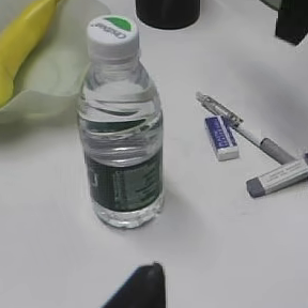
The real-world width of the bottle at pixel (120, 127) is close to 5.6 cm.
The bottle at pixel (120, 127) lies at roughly 34.6 cm from the camera.
